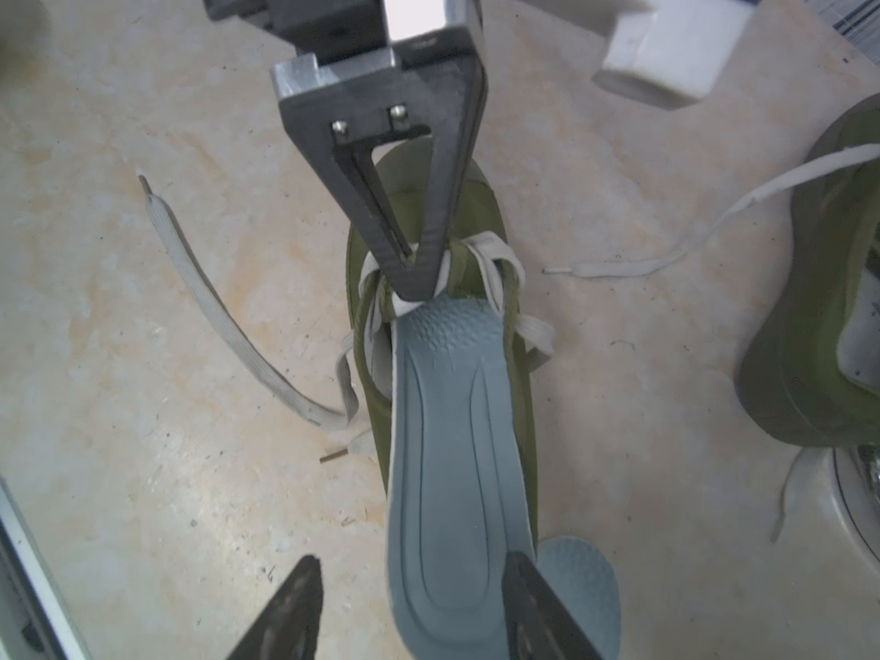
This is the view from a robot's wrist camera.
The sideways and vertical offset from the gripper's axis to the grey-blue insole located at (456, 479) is 16 mm to the right and 28 mm down.
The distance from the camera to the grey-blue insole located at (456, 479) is 156 mm.
